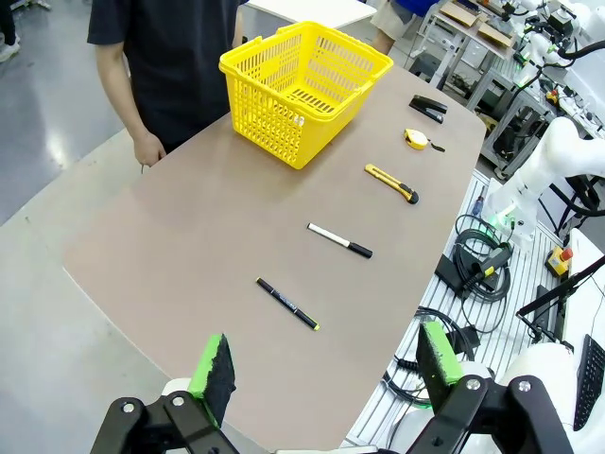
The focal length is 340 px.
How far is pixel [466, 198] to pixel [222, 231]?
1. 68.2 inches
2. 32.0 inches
2.
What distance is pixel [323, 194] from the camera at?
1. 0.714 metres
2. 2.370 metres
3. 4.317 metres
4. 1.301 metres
1.
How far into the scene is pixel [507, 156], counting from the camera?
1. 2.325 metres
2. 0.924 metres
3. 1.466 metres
1.
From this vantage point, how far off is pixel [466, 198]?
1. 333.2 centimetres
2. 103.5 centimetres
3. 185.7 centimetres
2.
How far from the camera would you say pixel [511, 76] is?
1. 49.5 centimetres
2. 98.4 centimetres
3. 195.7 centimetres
3.
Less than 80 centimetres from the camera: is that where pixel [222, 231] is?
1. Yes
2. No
1.
